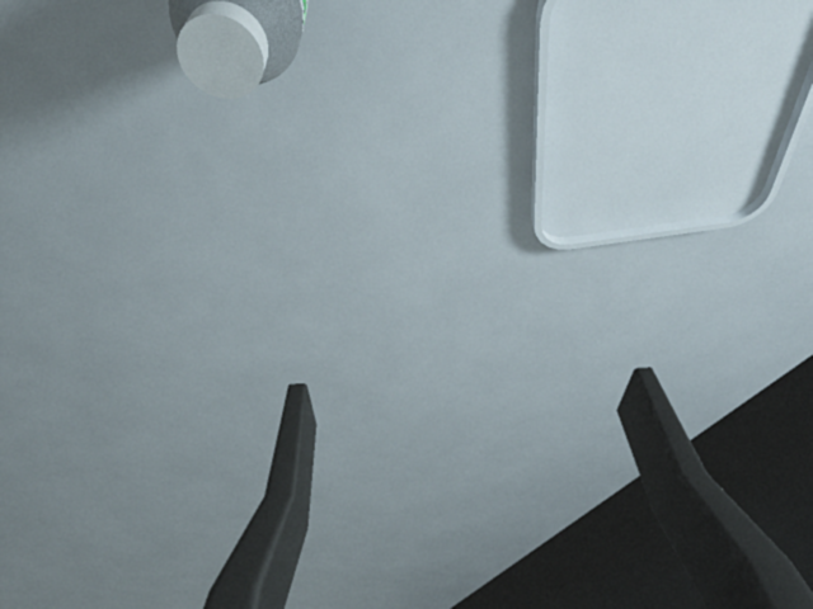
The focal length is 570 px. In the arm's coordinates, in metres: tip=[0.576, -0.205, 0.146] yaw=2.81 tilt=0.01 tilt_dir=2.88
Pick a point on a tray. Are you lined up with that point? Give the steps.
Tray: at (663, 114)
Spot straight below the gripper: (411, 24)
Offset right in the image ≈ 0.153 m
Offset up in the image ≈ -0.058 m
Image right, in the arm's axes = (cos(yaw), sin(yaw)) = (cos(2.81), sin(2.81)) = (-0.946, 0.326)
Image up, in the arm's axes = (-sin(yaw), cos(yaw)) = (-0.326, -0.946)
Move = offset right · image right + offset up · image up = 0.153 · (-0.946, 0.326) + (-0.058) · (-0.326, -0.946) = (-0.126, 0.105) m
New position = tip + move = (0.576, -0.205) + (-0.126, 0.105) = (0.450, -0.100) m
Distance to move = √((-0.126)² + 0.105²) = 0.164 m
Lined up (within 0.02 m)? 0.164 ≥ 0.02, so no
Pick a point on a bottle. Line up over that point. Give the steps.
Bottle: at (236, 42)
Spot straight below the gripper: (411, 24)
Offset right in the image ≈ -0.067 m
Offset up in the image ≈ 0.037 m (measured in the arm's xy plane; from this camera angle, the point appears below the landing spot)
Image right, in the arm's axes = (cos(yaw), sin(yaw)) = (cos(2.81), sin(2.81)) = (-0.946, 0.326)
Image up, in the arm's axes = (-sin(yaw), cos(yaw)) = (-0.326, -0.946)
Move = offset right · image right + offset up · image up = -0.067 · (-0.946, 0.326) + 0.037 · (-0.326, -0.946) = (0.051, -0.057) m
New position = tip + move = (0.576, -0.205) + (0.051, -0.057) = (0.627, -0.262) m
Distance to move = √(0.051² + (-0.057)²) = 0.076 m
Lined up to begin with (within 0.02 m)? 0.076 ≥ 0.02, so no
